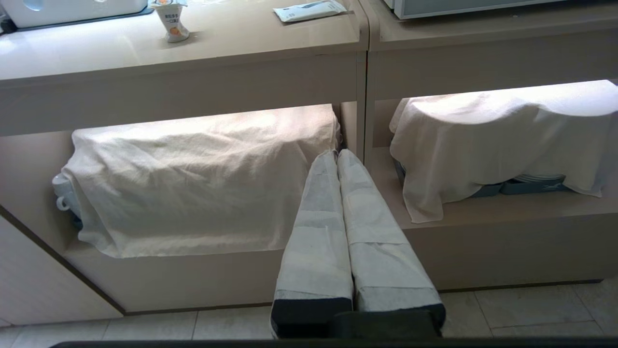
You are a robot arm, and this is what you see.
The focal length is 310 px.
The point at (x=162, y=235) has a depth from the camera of 34.2 inches.
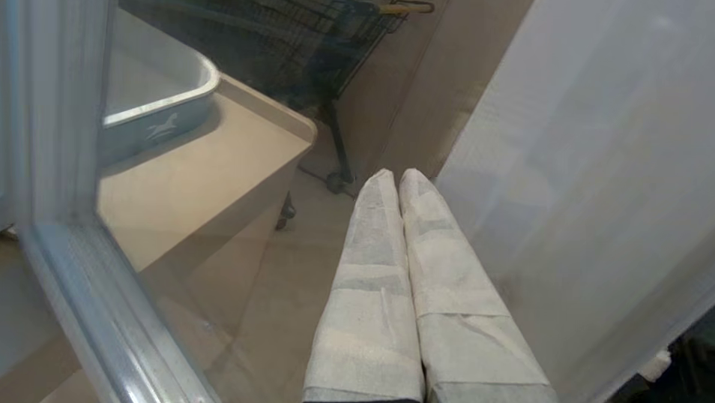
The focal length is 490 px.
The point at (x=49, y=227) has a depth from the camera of 15.3 inches.
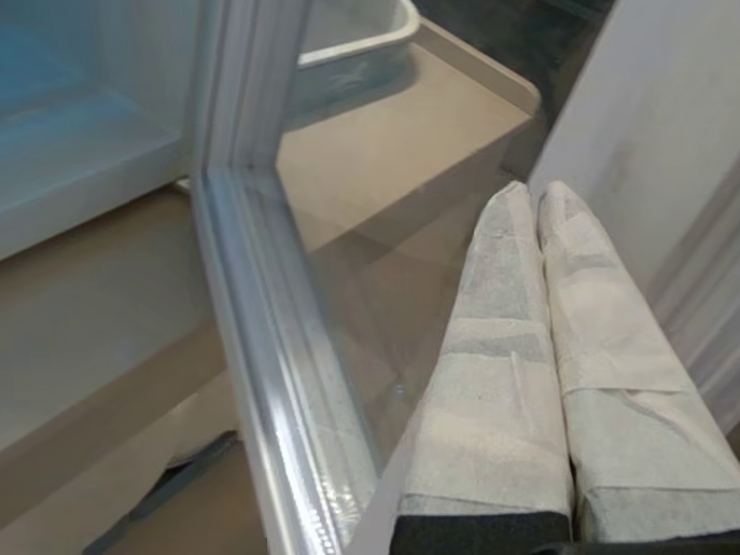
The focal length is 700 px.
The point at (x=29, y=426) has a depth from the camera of 15.9 inches.
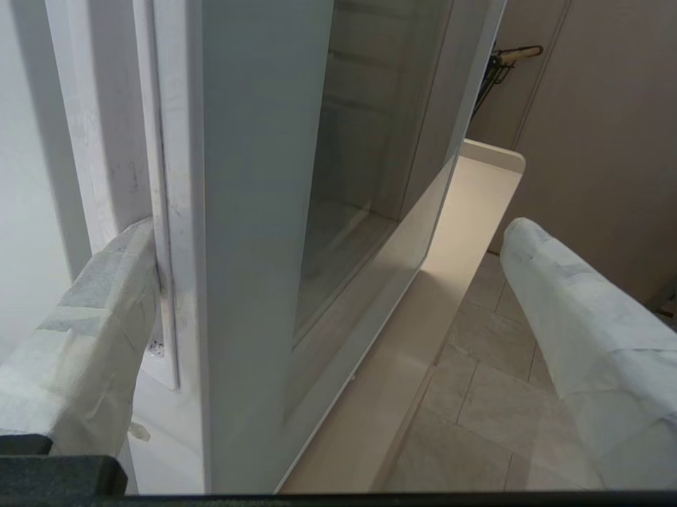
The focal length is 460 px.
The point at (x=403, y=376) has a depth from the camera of 15.6 inches.
